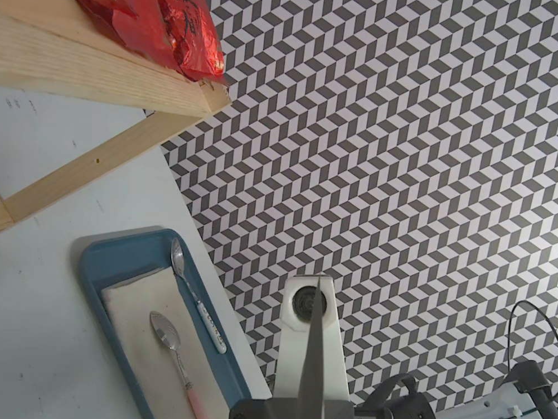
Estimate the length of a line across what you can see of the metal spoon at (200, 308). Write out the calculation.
Real size ≈ 17.9 cm
Edge pixels: (171, 244), (220, 353)
Size in the image = sqrt((220 - 171)^2 + (353 - 244)^2) = 120 px
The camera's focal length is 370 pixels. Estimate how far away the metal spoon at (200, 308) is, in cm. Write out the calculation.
Depth = focal length * real size / size in the image = 370 * 17.9 / 120 = 55.2 cm
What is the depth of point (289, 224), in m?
0.72
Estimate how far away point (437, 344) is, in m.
0.72
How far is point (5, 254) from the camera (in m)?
0.33
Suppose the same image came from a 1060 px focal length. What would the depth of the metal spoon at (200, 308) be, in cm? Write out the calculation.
Depth = focal length * real size / size in the image = 1060 * 17.9 / 120 = 158.1 cm
